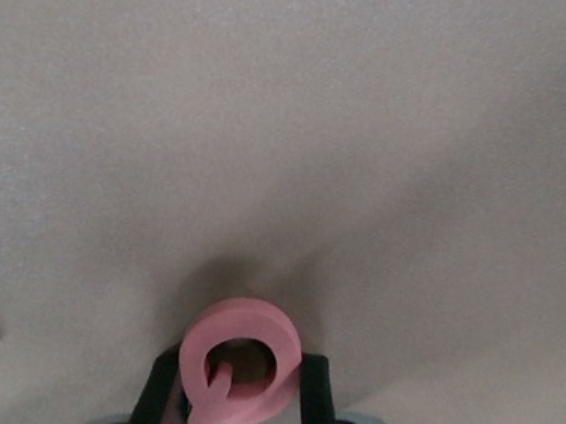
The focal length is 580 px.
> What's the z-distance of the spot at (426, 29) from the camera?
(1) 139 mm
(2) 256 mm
1
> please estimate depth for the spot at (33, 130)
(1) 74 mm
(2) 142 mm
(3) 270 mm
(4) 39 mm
2
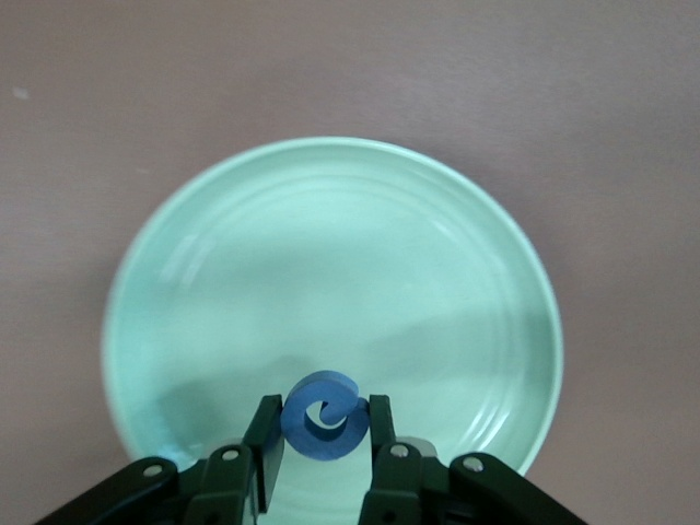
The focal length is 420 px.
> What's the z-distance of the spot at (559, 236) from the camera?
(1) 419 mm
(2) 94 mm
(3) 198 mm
3
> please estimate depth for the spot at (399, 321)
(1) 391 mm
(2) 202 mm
2
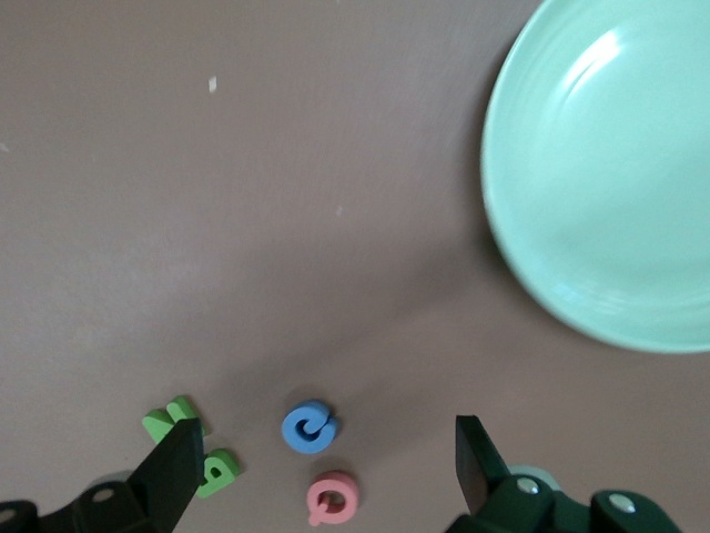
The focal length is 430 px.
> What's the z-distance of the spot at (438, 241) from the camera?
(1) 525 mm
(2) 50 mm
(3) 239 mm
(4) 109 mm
3
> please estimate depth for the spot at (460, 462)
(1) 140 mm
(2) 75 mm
1
